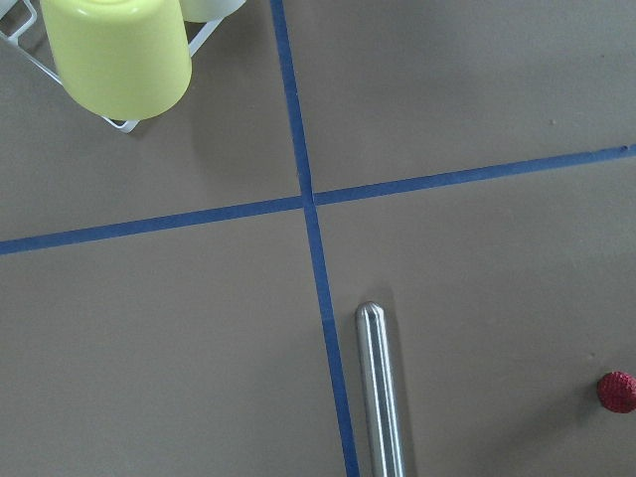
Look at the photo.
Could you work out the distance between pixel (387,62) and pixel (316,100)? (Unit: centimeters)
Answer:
About 6.4 centimeters.
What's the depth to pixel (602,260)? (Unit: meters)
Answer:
Approximately 0.371 meters.
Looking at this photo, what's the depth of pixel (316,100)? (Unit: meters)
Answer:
Roughly 0.358 meters from the viewpoint.
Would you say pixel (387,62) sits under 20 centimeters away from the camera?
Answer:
No.
